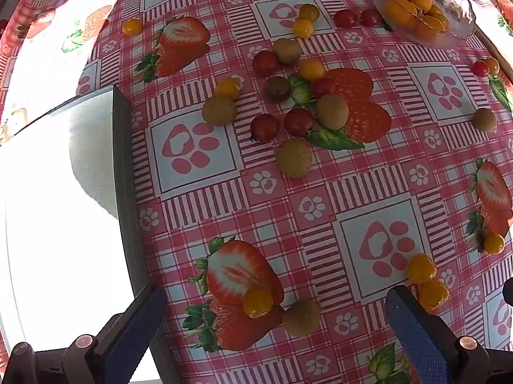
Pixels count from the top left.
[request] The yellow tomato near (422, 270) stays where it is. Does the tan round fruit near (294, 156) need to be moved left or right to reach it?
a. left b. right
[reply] b
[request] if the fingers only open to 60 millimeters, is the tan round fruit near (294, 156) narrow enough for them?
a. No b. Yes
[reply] b
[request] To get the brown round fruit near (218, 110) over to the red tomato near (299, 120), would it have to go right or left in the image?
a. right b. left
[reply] a
